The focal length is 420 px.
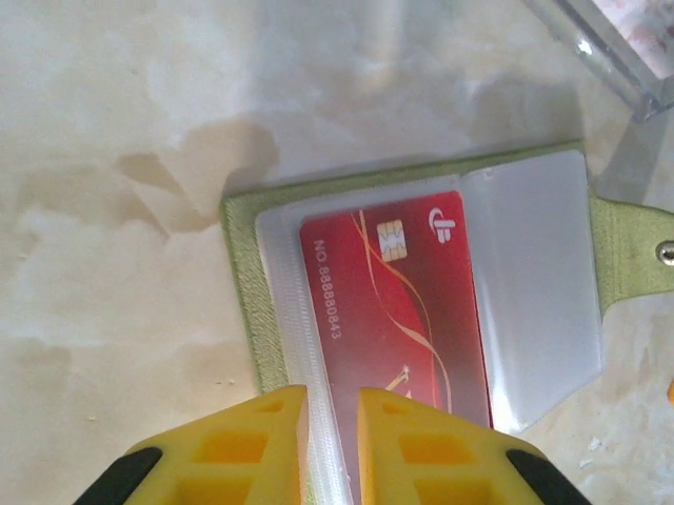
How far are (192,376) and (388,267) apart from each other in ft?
0.20

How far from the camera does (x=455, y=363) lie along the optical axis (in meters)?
0.13

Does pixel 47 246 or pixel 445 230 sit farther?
pixel 445 230

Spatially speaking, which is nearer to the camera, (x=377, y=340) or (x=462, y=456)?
(x=462, y=456)

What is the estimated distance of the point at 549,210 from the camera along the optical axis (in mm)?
153

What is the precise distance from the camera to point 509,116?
157mm

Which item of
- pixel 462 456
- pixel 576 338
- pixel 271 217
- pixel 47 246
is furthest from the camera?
pixel 576 338

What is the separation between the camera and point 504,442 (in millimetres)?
67

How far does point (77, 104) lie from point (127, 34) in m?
0.02

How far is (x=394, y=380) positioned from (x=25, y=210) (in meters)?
0.10

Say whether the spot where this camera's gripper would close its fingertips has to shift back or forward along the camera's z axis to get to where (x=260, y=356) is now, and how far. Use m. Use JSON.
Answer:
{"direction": "forward", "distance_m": 0.019}

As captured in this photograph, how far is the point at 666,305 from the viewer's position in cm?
22.2

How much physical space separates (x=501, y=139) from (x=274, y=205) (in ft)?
0.31

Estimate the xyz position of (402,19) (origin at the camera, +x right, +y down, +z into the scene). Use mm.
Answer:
(23, -76, 132)

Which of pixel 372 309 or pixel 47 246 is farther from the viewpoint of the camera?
pixel 372 309

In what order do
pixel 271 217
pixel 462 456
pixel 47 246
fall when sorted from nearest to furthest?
1. pixel 462 456
2. pixel 47 246
3. pixel 271 217

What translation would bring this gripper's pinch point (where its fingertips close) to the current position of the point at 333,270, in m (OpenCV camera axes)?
(0.000, -0.030, 0.016)

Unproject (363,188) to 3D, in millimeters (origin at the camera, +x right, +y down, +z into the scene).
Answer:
(10, -19, 120)

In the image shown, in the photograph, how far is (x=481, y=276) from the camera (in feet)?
0.45

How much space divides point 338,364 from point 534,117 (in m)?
0.13

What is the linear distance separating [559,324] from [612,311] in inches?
2.30

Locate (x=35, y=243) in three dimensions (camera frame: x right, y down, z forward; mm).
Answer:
(-63, -3, 88)

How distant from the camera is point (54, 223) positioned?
8.9 cm

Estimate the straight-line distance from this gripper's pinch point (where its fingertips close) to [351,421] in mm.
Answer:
26

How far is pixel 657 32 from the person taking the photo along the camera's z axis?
0.18 metres

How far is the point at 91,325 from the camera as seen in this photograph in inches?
3.68

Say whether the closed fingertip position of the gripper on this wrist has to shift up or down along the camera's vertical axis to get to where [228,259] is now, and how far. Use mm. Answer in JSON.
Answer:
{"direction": "up", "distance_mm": 33}
